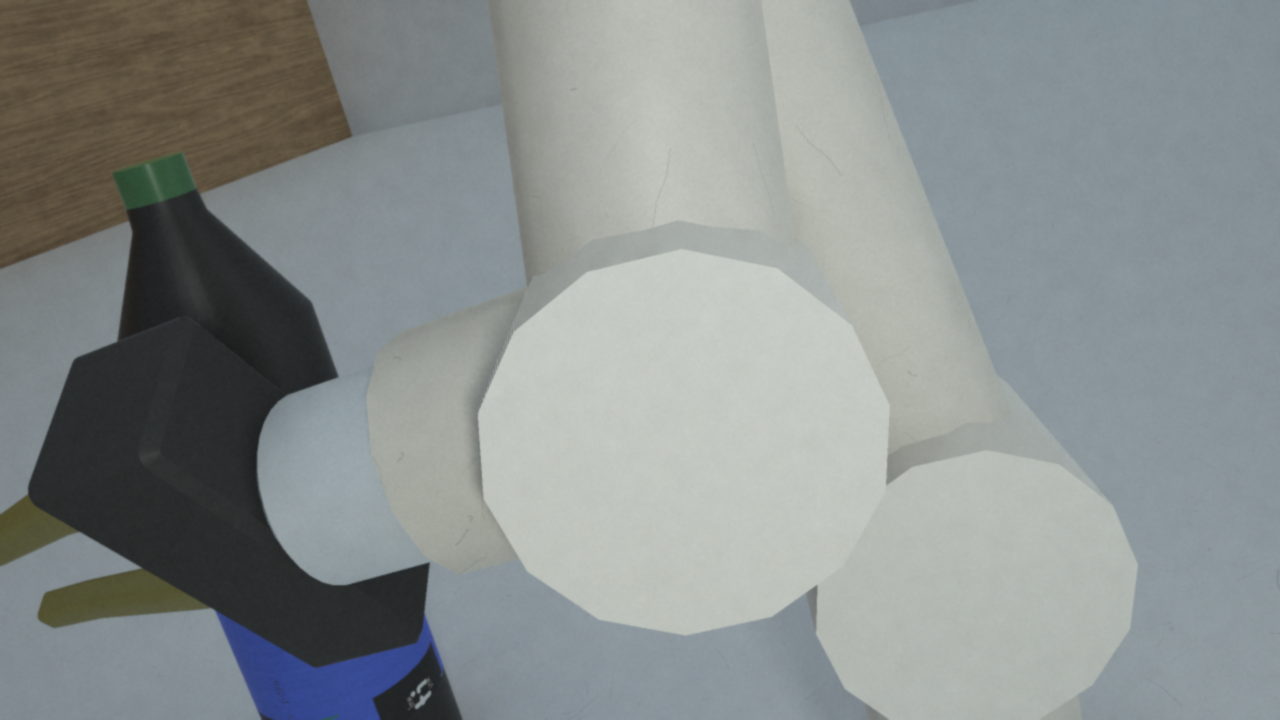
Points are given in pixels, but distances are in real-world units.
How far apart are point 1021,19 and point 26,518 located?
2668 millimetres

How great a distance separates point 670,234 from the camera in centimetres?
25.5

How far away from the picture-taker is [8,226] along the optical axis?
10.936 ft

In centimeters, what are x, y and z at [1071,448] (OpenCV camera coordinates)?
(26.1, 5.3, 72.2)

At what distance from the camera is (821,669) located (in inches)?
22.73

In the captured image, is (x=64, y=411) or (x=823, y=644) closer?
(x=64, y=411)

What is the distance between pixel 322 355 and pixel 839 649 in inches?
11.38

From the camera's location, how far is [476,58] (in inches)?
162.12

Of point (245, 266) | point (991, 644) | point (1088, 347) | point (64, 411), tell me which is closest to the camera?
point (64, 411)

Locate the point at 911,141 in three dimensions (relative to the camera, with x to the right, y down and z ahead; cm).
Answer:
(38.9, -31.3, 171.2)

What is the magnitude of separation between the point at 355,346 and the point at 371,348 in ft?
0.13

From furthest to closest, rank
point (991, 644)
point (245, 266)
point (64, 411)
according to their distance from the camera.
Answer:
point (245, 266)
point (991, 644)
point (64, 411)

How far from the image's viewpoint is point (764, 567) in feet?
0.86

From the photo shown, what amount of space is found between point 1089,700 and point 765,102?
0.34m

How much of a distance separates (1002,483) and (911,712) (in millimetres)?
74

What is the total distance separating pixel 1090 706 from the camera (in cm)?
50.4

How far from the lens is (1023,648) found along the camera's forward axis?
333 mm

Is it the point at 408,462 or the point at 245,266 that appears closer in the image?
the point at 408,462

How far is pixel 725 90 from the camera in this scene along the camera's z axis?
27.3 cm

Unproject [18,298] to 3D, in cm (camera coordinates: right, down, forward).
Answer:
(-136.6, -13.5, 262.6)

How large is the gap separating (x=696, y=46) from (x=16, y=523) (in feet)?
0.77

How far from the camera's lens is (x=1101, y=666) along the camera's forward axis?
334 mm

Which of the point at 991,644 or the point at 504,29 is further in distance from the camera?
the point at 991,644
